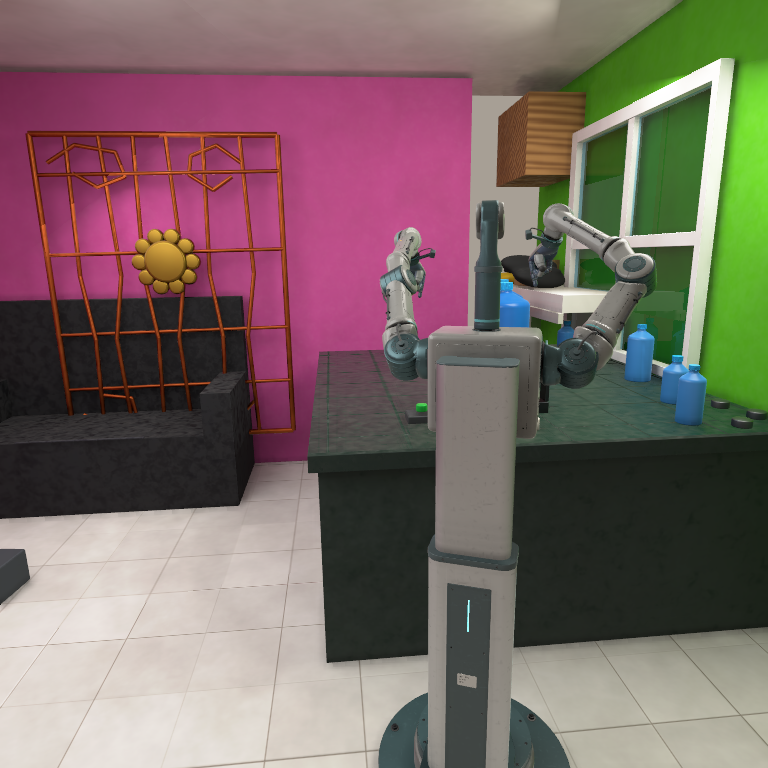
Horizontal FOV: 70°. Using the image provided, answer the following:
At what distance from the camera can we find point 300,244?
3.65 metres

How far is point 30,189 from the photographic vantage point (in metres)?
3.42

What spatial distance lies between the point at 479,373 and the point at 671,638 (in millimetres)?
1646

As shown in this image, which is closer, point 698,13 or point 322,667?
point 322,667

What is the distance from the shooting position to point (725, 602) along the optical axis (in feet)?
6.91

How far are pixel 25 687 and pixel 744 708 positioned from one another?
7.945 feet

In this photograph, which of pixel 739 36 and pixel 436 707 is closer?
pixel 436 707

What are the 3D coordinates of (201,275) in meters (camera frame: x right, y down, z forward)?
(-1.211, -0.720, 3.630)

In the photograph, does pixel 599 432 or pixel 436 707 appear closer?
pixel 436 707

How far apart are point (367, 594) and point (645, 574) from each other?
3.414 ft

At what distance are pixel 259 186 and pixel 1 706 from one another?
2951 mm

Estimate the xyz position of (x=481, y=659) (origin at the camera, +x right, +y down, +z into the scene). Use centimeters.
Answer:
(22.9, 64.6, 128.3)

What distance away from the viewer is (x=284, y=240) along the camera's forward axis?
11.460ft

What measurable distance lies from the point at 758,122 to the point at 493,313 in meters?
1.68

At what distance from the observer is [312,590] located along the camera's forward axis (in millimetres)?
2436

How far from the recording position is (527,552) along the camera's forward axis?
197.4 cm

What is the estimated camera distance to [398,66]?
3.37 meters

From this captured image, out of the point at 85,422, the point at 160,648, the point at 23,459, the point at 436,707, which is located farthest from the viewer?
the point at 85,422

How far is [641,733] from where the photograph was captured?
168.7 cm

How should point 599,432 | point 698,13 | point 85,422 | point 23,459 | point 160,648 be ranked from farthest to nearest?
point 85,422 → point 23,459 → point 698,13 → point 160,648 → point 599,432

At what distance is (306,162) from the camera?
353.5 cm

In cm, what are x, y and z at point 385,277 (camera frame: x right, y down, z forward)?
(0.4, -30.8, 158.4)

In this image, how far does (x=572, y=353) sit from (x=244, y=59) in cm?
295.2
